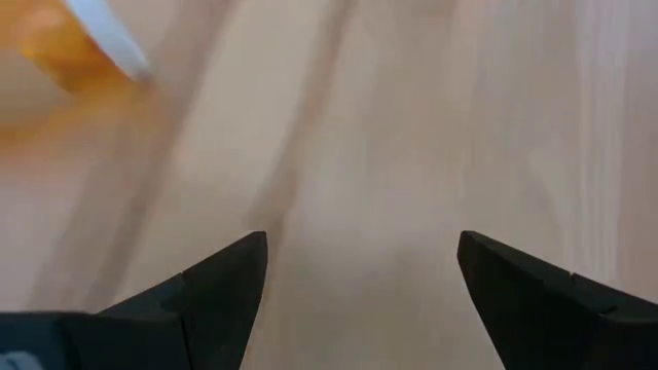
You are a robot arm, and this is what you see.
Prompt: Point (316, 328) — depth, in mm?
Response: 119 millimetres

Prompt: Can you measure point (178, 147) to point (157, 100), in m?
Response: 0.021 metres

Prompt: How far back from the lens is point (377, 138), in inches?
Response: 5.5 inches

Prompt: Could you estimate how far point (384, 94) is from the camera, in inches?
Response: 5.6 inches

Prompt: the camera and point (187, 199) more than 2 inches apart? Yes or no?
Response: yes

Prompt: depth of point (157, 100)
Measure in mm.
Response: 128 millimetres

